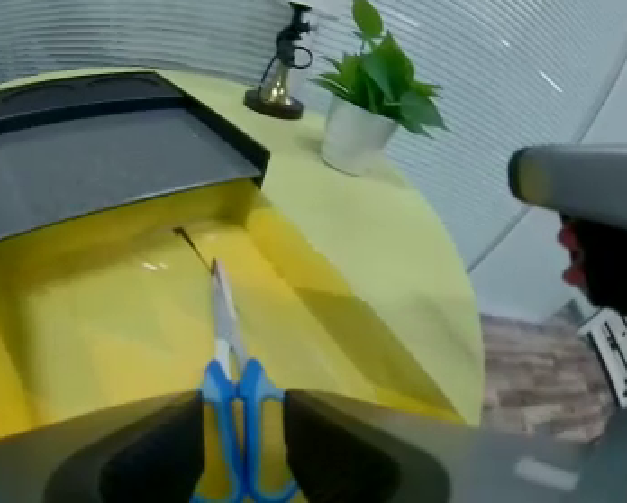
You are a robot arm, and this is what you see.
Of the surface at x=330, y=359 and the scissors @ x=227, y=336, which lies nearer to the camera?
Options: the surface at x=330, y=359 | the scissors @ x=227, y=336
the scissors @ x=227, y=336
What's the distance to the surface at x=290, y=366 from the camera position?
Options: 0.161 m | 0.112 m | 0.078 m
0.161 m
What's the camera depth reading for the surface at x=83, y=280?
Options: 0.134 m | 0.091 m
0.134 m
Depth to the surface at x=357, y=109, please.
Options: 0.072 m | 0.717 m | 0.334 m | 0.156 m
0.334 m
Depth difference? the surface at x=202, y=195 vs. the surface at x=125, y=233.
Options: 0.008 m | 0.027 m | 0.015 m
0.027 m
The surface at x=90, y=64: less than 0.3 m from camera?
Options: No | Yes
No
Estimate the true distance between the scissors @ x=227, y=336 and the surface at x=290, y=366.
Options: 0.044 m | 0.025 m
0.044 m
